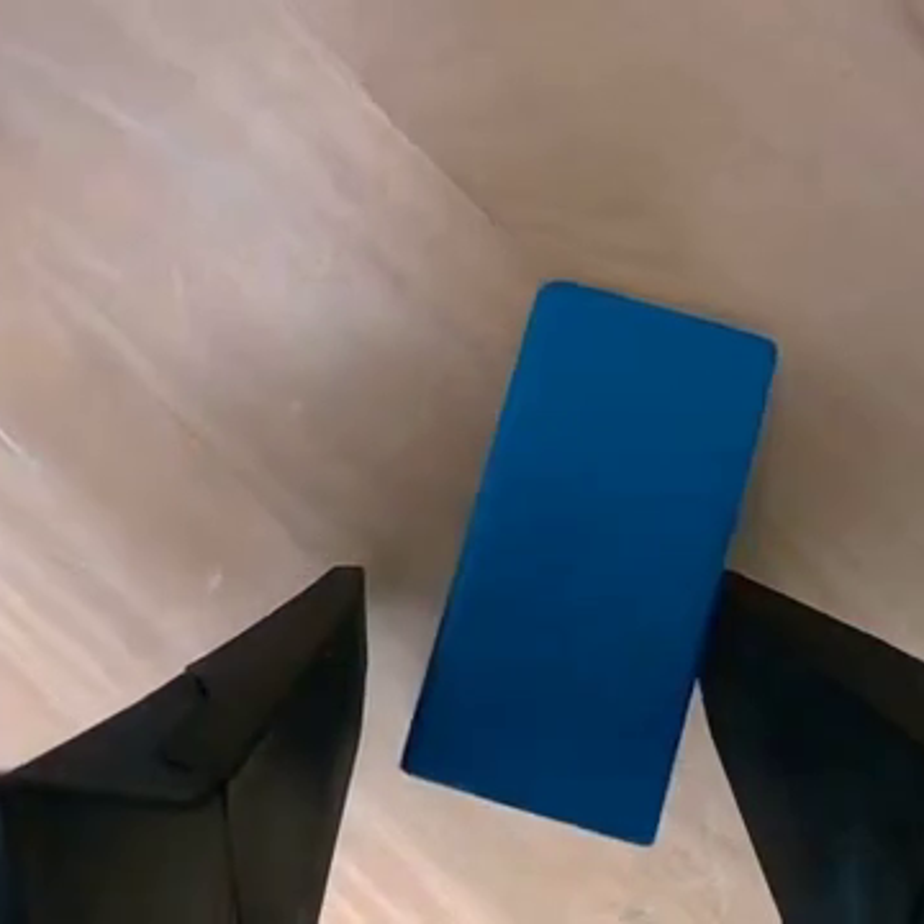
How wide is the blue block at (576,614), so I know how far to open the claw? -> 2.8 cm
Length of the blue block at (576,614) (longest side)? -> 5.7 cm
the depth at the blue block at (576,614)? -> 9.2 cm
